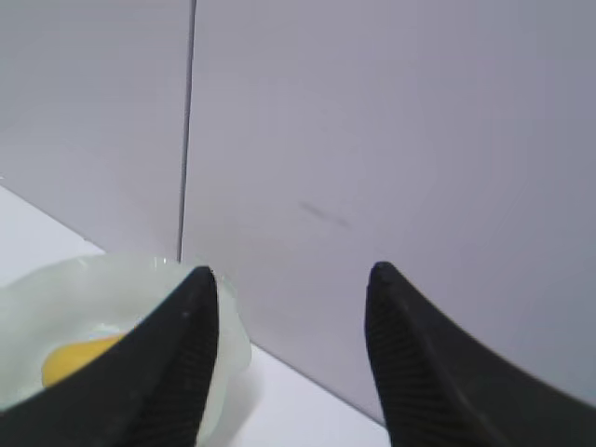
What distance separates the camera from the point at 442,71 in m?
0.27

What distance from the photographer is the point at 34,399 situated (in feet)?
0.21

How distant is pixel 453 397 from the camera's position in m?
0.07

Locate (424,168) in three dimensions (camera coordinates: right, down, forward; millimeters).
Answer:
(79, -25, 293)

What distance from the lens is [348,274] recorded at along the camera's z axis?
1.166ft

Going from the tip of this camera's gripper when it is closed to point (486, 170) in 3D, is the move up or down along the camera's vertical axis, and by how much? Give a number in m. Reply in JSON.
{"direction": "up", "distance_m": 0.047}

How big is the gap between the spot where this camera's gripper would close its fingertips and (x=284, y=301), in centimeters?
28.9

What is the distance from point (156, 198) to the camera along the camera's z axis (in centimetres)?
43.9

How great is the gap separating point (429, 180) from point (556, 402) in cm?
23.8

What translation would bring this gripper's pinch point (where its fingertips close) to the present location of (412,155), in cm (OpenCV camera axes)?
(7.3, -5.8, 17.2)

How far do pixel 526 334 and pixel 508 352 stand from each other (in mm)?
20

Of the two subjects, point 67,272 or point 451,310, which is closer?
point 451,310

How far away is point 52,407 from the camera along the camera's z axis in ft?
0.21

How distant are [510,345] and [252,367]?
0.23 metres

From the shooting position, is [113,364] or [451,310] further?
[451,310]

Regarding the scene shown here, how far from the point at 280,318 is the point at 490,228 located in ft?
0.68

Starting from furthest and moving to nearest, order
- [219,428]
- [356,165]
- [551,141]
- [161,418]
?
[219,428]
[356,165]
[551,141]
[161,418]

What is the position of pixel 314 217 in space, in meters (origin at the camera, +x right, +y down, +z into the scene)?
(0.011, 0.008, 0.352)

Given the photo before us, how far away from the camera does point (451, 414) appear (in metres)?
0.07

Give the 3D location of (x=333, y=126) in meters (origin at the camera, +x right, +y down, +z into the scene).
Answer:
(0.023, -0.055, 0.314)

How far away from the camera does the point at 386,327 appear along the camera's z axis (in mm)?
103

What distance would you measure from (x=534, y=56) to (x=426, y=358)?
0.708ft

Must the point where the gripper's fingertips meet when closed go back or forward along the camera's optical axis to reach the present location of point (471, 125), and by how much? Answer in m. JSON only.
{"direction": "forward", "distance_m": 0.147}

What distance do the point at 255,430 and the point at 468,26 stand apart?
33.1 centimetres

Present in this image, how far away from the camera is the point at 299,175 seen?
13.54 inches

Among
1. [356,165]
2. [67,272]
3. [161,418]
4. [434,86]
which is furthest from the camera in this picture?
[67,272]

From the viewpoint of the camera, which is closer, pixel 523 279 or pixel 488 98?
pixel 488 98
